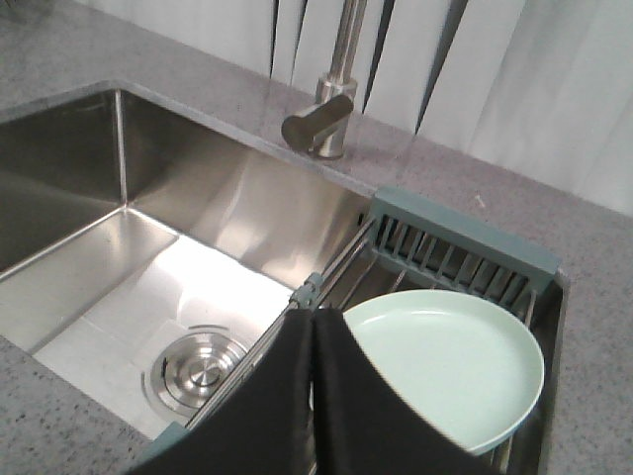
Q1. Tell me which of the point at [589, 373] and the point at [56, 45] is more distant from the lens. Tell me briefly.
A1. The point at [56, 45].

Q2. When you look at this photo, can you tell me which of the two, the point at [154, 379] or the point at [275, 31], is positioned farther away from the camera that took it? Tell me briefly.
A2. The farther one is the point at [275, 31].

Q3. Depth estimate for the point at [106, 244], please. Tell me briefly.
A3. It's about 67.7 cm away.

